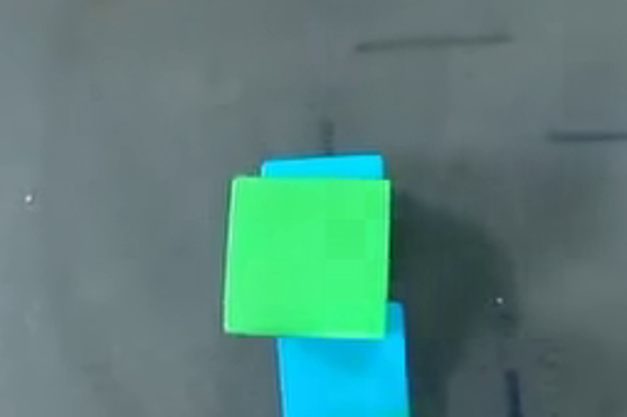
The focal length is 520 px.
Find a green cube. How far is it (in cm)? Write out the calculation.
Location: (309, 238)
Endpoints: (228, 257), (388, 257)
Span in pixels = 388 − 228 = 160 px
Real span ≈ 3.0 cm
Depth = focal length × real span / span in pixels = 520 × 3.0 / 160 = 9.8 cm
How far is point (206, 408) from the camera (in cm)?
15.0
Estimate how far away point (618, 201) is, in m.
0.15
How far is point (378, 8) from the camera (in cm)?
15.9
